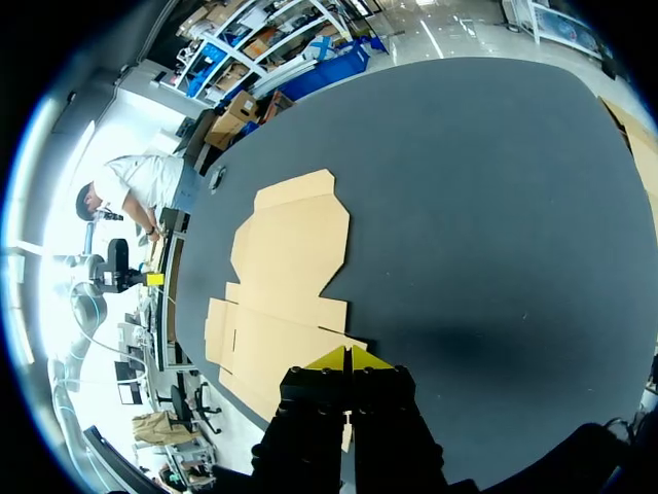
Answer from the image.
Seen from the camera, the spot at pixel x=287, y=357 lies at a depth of 273 millimetres.
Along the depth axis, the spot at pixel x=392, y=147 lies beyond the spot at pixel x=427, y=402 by 79 millimetres.
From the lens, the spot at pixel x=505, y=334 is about 149 millimetres away.
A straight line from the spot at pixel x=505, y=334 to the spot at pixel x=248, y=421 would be 2047 millimetres long.
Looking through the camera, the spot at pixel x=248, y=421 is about 1379 millimetres away.
